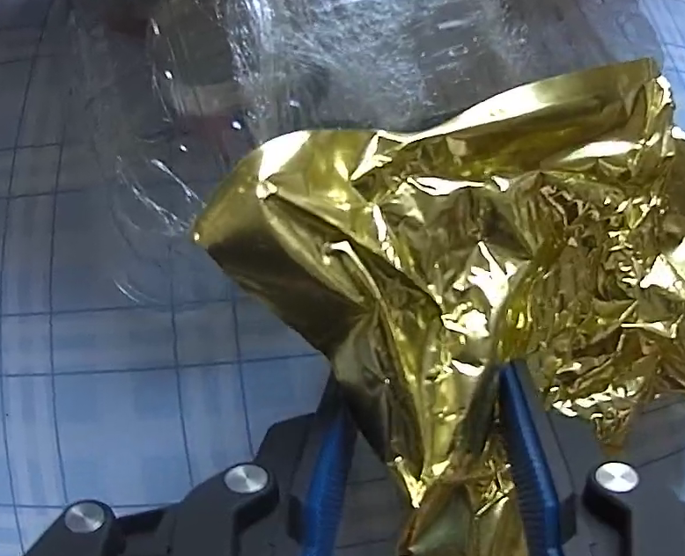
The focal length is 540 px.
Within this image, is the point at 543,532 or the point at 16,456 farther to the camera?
the point at 16,456

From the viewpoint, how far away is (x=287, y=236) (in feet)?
0.299

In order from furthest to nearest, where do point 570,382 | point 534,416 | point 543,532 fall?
point 570,382 → point 534,416 → point 543,532

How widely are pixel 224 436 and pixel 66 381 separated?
4.4 centimetres

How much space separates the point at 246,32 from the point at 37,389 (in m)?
0.104

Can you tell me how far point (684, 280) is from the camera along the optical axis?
0.118 metres

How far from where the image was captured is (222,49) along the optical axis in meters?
0.119

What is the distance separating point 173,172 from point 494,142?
0.072 meters

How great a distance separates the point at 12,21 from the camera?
0.152 m

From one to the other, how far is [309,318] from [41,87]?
0.124 metres

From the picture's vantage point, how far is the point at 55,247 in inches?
5.32

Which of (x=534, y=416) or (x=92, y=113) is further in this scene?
(x=92, y=113)

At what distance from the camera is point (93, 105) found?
11.9 cm

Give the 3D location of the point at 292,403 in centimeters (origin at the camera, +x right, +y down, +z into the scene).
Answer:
(-1.3, 3.1, 13.4)

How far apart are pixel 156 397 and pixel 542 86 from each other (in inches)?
4.75

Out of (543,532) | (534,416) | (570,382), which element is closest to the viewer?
(543,532)

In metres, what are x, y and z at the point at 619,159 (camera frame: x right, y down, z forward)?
(0.067, -0.029, 0.117)

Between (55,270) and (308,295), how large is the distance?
8.3 centimetres

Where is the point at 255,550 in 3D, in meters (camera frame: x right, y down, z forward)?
(-0.014, 0.039, 0.071)

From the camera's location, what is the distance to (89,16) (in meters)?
0.120

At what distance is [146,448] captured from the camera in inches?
4.94

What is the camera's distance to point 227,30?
11.9 centimetres

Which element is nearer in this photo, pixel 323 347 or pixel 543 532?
pixel 543 532
